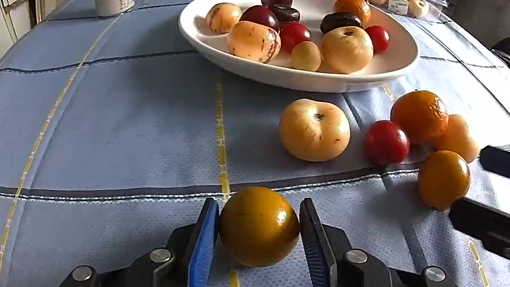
Operator: Which direction, left or right, would you tug the red fruit seen at (385, 142) to get it nearer the middle of the image?
Robot: Left.
Operator: Would taping a card over the right half of the image leave the red fruit seen at (385, 142) mostly uncovered?
Robot: No.
